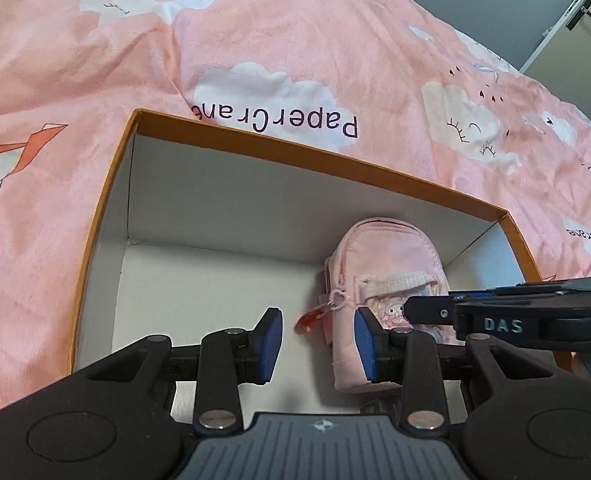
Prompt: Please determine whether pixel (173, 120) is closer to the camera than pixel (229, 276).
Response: Yes

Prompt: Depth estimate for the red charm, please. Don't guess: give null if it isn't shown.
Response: 24.3cm

